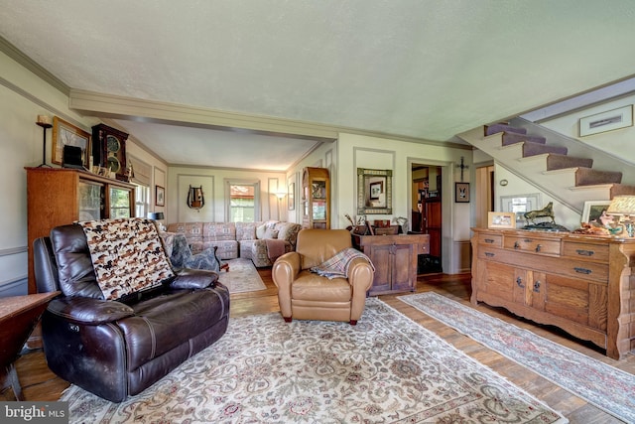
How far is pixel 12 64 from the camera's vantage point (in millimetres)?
1926

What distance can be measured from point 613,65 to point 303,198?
405cm

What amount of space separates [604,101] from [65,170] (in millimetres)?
5563

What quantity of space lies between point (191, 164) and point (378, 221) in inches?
212

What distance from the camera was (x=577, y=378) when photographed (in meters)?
1.62

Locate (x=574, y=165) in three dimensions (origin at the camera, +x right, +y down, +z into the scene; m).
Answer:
(3.20, -0.58, 2.89)

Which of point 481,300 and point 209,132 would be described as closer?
point 481,300

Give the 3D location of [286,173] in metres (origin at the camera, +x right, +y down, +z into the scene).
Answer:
(-0.98, -1.21, 7.29)

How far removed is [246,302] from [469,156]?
15.5 ft

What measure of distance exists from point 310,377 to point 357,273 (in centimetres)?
102

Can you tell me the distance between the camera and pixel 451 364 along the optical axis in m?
1.77

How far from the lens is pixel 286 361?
180 cm

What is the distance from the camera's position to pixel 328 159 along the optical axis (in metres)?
4.09

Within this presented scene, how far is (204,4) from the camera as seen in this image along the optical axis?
56.7 inches

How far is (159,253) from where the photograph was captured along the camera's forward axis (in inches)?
86.7

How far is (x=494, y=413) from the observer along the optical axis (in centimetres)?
134

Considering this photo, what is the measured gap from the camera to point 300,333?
7.35ft

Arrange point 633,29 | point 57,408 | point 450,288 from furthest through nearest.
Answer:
point 450,288
point 633,29
point 57,408

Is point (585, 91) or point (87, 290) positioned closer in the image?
point (87, 290)

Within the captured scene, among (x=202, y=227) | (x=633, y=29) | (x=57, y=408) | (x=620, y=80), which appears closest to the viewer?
(x=57, y=408)

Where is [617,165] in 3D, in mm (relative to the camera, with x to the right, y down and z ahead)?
(3313, -515, 2570)

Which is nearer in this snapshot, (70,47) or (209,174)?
(70,47)

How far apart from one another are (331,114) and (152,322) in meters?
2.92
